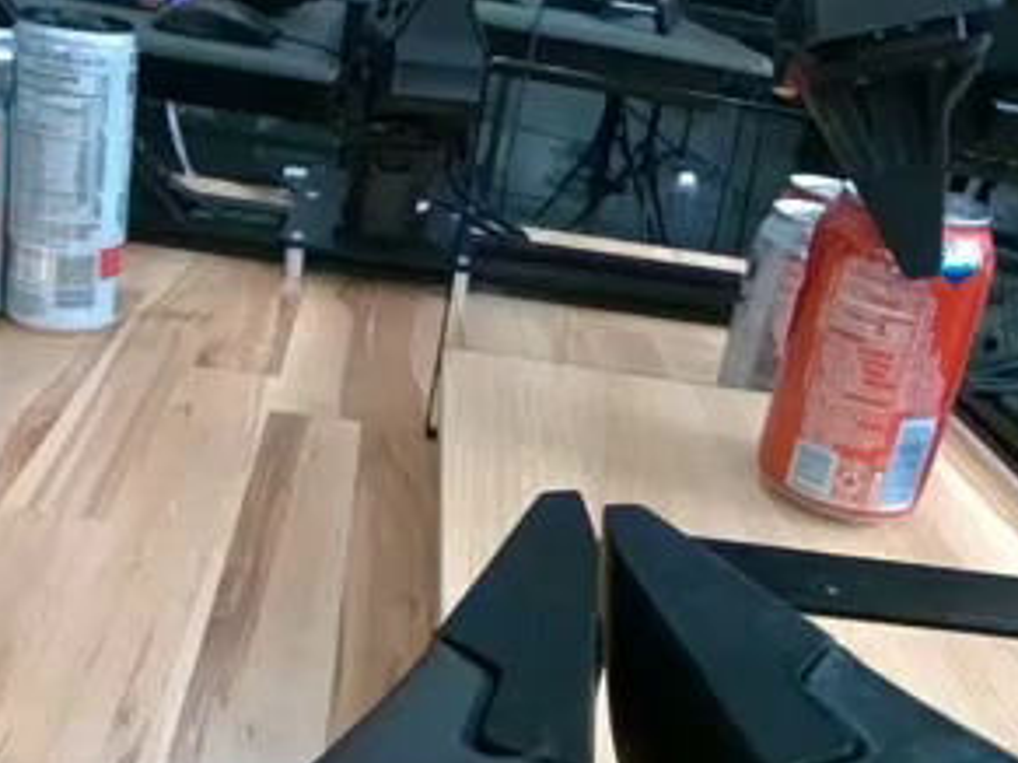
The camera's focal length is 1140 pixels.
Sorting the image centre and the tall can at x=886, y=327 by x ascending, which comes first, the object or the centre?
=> The centre
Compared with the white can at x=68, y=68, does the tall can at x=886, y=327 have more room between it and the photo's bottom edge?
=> No
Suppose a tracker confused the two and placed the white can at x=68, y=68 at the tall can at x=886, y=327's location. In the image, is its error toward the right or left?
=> Right
